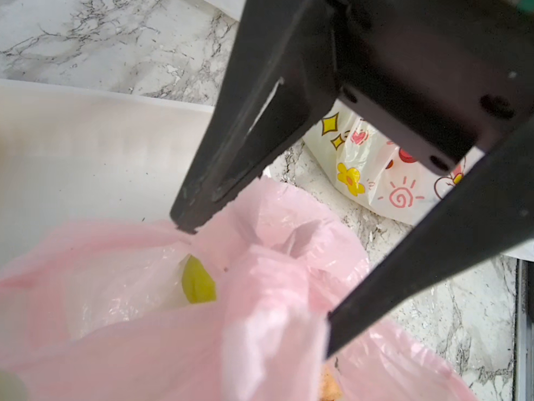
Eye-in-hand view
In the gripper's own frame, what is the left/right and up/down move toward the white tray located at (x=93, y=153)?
14.9 cm left; 5.0 cm down.
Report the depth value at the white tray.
34.2 cm.
